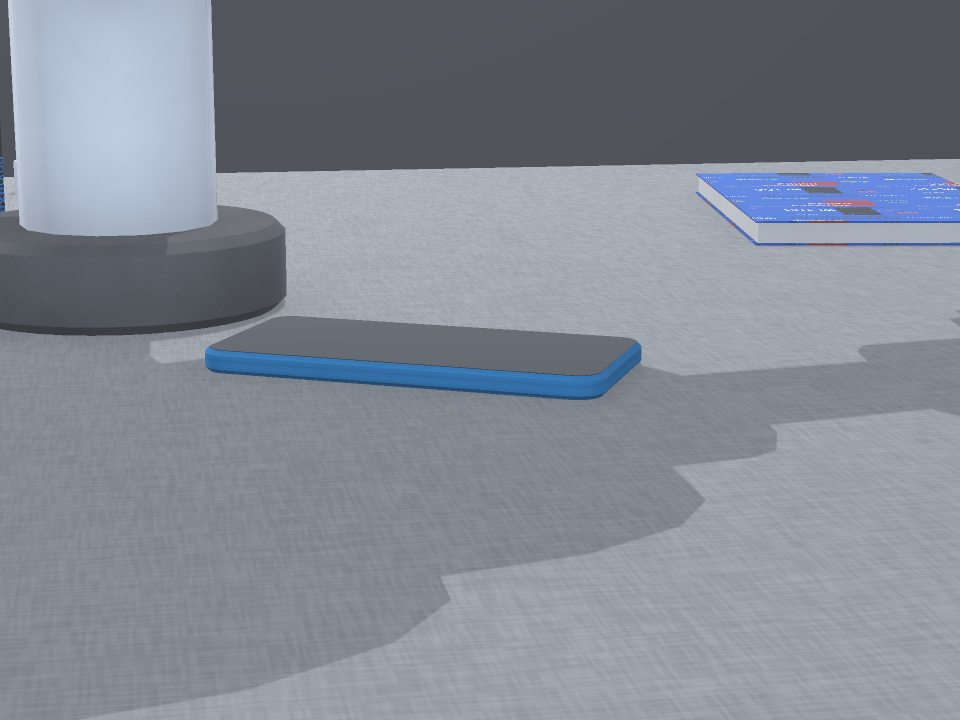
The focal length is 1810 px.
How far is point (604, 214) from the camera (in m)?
1.038
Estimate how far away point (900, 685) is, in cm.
35.9
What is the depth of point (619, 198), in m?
1.109
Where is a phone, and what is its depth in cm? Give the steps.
Position in the image: (428, 357)
Edges: (214, 343), (629, 370)
Size in the image = √((629 − 214)² + (370 − 343)²) = 416 px
Real size ≈ 14.6 cm
Depth = focal length × real size ÷ size in the image = 1810 × 14.6 ÷ 416 = 63.5 cm
